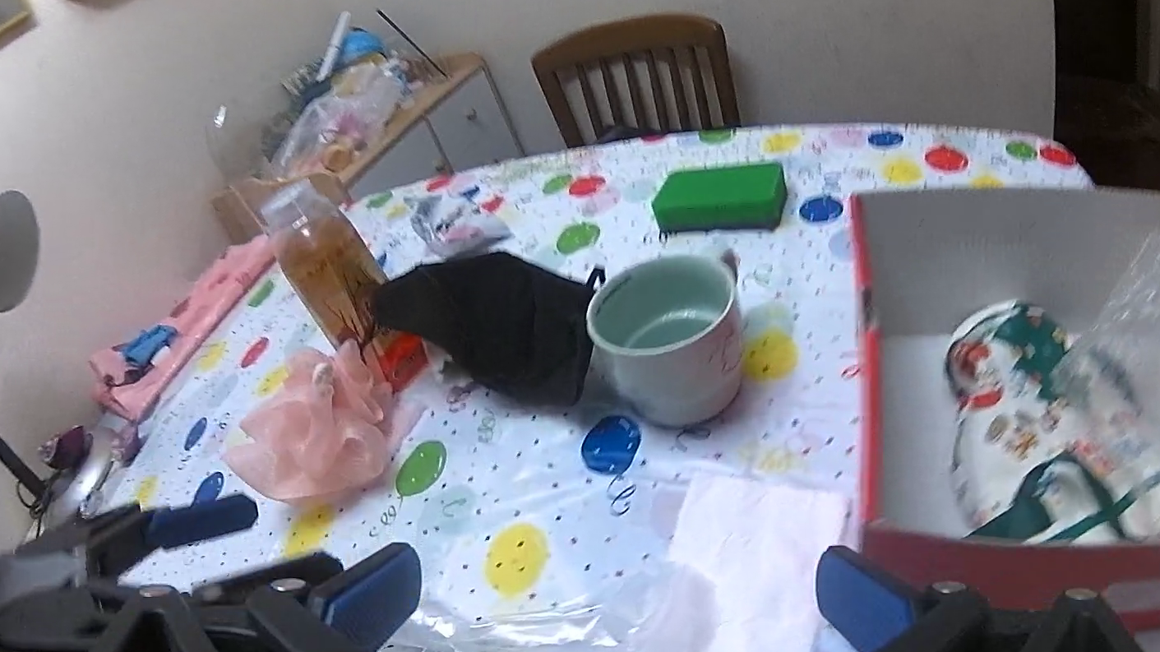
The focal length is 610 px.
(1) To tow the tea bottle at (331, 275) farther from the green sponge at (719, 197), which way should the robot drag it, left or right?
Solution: left
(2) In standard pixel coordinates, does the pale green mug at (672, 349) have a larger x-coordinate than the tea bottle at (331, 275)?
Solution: yes
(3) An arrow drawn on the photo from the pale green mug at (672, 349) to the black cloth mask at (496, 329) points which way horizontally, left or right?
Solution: left
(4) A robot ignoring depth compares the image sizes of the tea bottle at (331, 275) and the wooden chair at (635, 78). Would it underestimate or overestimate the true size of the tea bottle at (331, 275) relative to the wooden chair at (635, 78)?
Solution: overestimate
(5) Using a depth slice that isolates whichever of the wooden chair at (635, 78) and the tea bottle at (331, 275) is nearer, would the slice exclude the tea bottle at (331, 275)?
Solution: no
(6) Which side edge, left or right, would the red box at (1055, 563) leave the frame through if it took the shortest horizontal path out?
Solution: right
